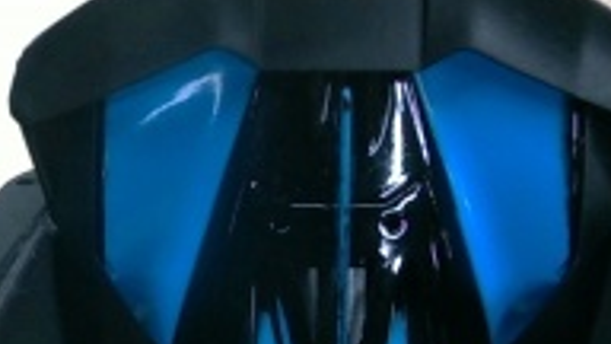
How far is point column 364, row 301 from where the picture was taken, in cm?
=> 7.5 centimetres
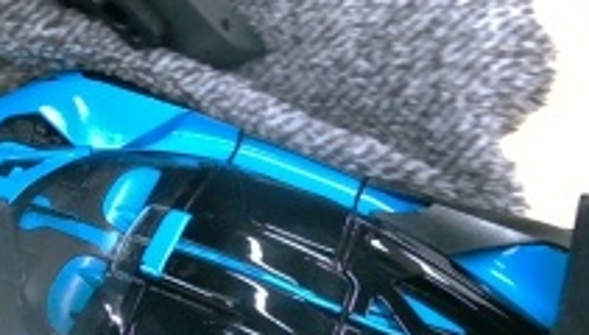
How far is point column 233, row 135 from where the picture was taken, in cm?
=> 11.0 centimetres
